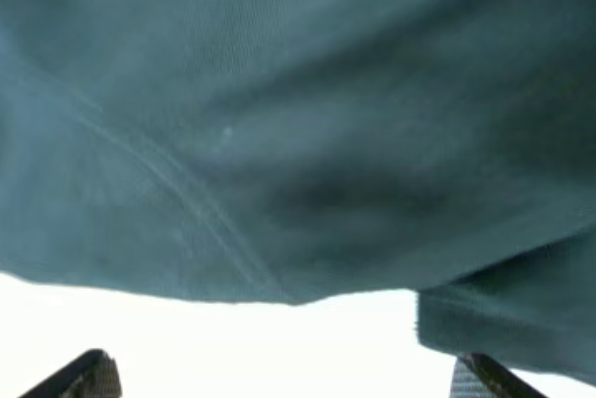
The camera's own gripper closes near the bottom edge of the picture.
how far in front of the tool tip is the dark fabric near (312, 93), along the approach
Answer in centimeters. Looks like 10.6 cm.
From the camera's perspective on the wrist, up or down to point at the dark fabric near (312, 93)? Up.
